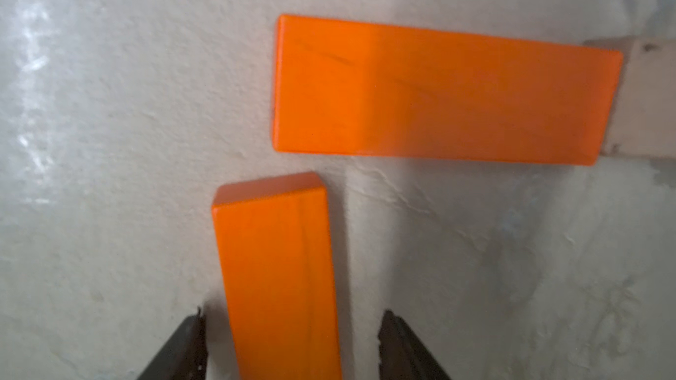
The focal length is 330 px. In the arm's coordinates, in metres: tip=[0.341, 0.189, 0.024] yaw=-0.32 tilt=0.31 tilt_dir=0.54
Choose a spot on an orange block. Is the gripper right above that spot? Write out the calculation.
Orange block: pixel (376, 88)
Where the gripper would land: (296, 345)
Error right in the image ~ 0.018 m
Error up in the image ~ 0.067 m
Image right, in the arm's axes = (cos(yaw), sin(yaw)) = (cos(-0.32), sin(-0.32)) = (0.949, -0.315)
Image up, in the arm's axes = (-sin(yaw), cos(yaw)) = (0.315, 0.949)
Move = error right * image right + error up * image up = 0.018 * (0.949, -0.315) + 0.067 * (0.315, 0.949) = (0.038, 0.058) m
Target = tip + move = (0.341, 0.189) + (0.038, 0.058) = (0.379, 0.247) m
Length of the move = sqrt(0.038**2 + 0.058**2) = 0.069 m
Lined up (within 0.02 m)? 0.069 >= 0.02, so no
